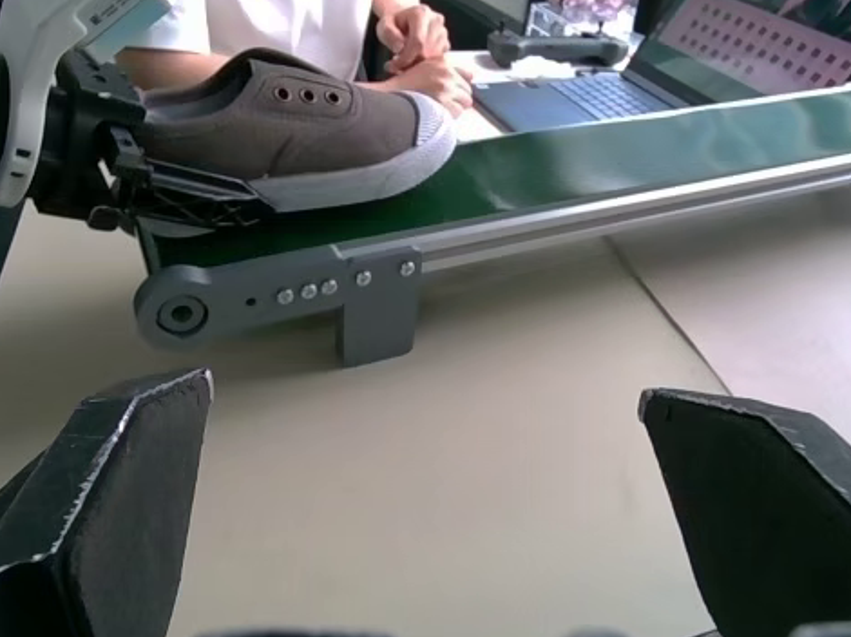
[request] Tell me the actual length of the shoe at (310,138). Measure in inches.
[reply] 5.3
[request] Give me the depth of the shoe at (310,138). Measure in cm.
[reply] 31.6
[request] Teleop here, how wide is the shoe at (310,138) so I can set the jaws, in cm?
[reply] 6.4
